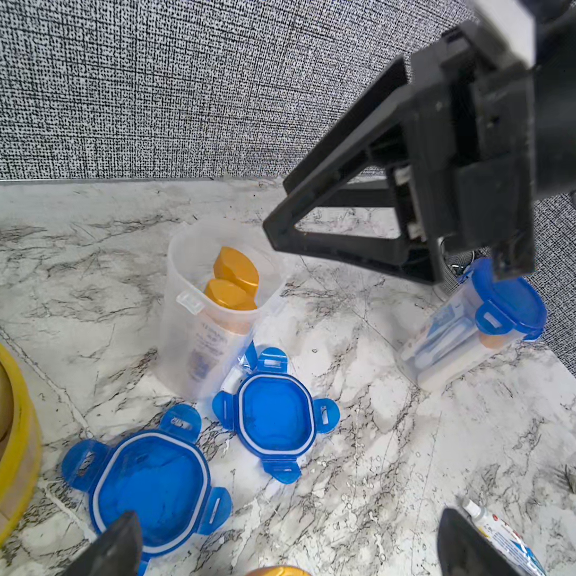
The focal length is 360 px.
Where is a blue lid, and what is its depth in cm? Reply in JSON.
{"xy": [513, 308], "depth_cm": 33.5}
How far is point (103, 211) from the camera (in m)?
0.397
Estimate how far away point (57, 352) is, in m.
0.298
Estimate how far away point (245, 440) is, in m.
0.313
